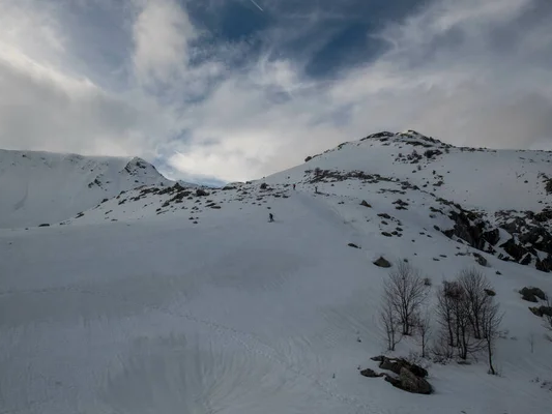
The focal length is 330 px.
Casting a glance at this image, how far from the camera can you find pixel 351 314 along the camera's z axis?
23.9m

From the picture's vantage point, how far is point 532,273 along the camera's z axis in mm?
31390

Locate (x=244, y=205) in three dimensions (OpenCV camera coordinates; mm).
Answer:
(-4303, -219, 44741)

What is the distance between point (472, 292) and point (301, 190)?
38113mm

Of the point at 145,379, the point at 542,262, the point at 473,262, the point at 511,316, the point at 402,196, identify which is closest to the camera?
the point at 145,379

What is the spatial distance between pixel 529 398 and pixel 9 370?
71.4ft

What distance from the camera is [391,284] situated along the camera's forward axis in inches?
1043

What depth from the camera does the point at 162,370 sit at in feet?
50.3

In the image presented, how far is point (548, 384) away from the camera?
54.4 ft

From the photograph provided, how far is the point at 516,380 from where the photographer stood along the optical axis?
16.8m

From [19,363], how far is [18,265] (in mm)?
9007

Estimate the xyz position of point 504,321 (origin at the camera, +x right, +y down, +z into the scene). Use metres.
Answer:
(15.95, 7.99, 23.36)

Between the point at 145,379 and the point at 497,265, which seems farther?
the point at 497,265

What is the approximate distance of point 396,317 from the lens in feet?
76.6

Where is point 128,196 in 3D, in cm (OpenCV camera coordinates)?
(-2964, -220, 6513)

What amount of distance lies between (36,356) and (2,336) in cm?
214

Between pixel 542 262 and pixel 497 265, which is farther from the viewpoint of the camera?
pixel 542 262

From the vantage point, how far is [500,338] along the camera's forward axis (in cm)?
2156

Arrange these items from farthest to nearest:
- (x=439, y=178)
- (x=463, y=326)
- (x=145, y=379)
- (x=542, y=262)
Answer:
(x=439, y=178) > (x=542, y=262) > (x=463, y=326) > (x=145, y=379)

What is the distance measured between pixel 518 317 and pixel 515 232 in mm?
37720

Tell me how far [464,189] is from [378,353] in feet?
206

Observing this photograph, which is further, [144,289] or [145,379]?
[144,289]

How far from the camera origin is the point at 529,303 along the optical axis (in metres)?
25.4
